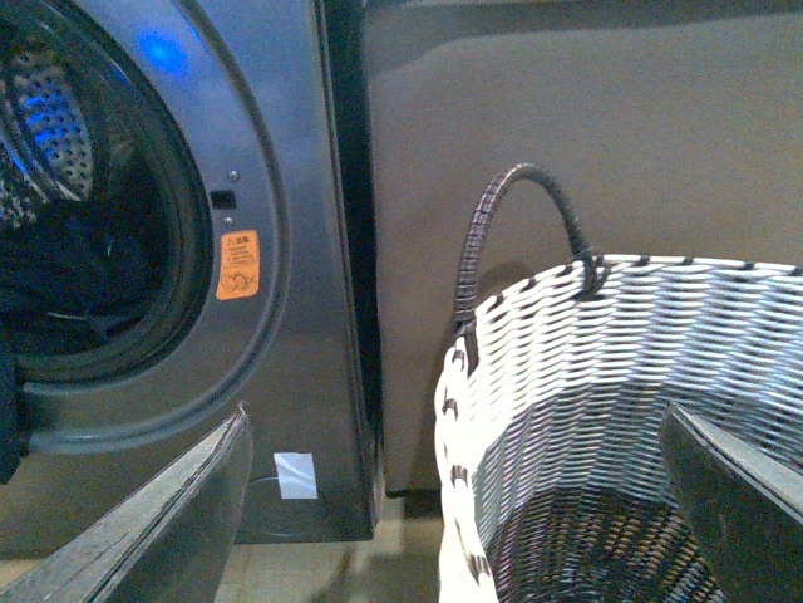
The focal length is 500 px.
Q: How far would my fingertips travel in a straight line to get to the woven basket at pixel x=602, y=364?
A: about 35.4 cm
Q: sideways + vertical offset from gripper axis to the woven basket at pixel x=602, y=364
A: right 15.8 cm, down 18.0 cm
